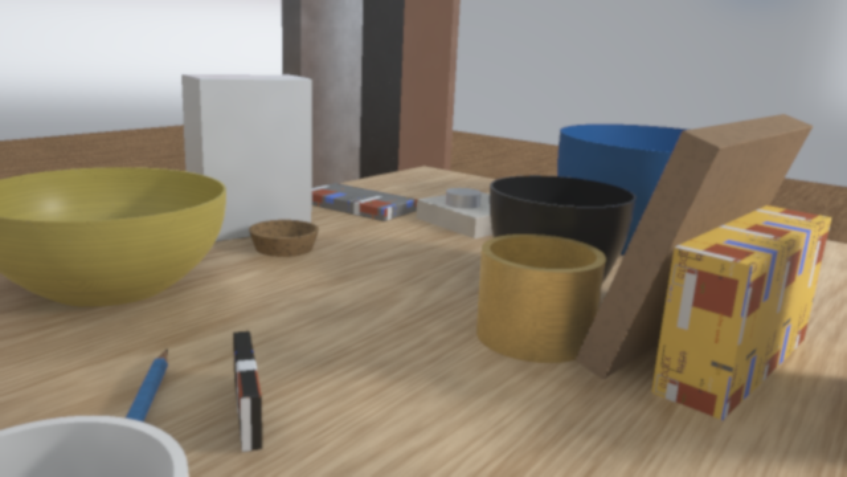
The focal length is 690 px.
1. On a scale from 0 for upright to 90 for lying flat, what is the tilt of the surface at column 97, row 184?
7 deg
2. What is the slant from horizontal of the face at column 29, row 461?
89 deg
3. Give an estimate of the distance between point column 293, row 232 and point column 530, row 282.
25 cm
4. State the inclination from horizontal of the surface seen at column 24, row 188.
85 deg
